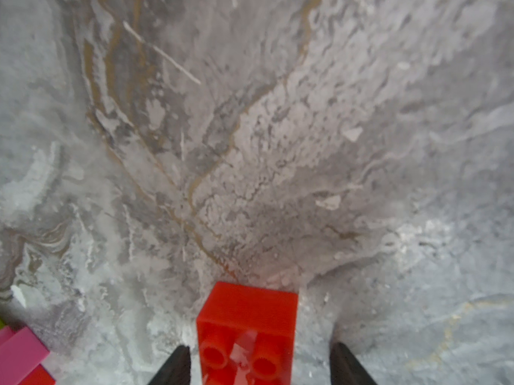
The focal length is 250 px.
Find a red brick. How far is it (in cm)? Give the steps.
Position in the image: (248, 317)
Edges: (198, 345), (293, 353)
Apparent span = sqrt((293 - 198)^2 + (353 - 345)^2) = 95 px
Physical span ≈ 3.1 cm
Distance from the camera = focal length * physical span / apparent span = 250 * 3.1 / 95 = 8.2 cm
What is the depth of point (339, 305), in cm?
9.2
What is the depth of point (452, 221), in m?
0.073
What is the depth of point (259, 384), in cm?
8.5
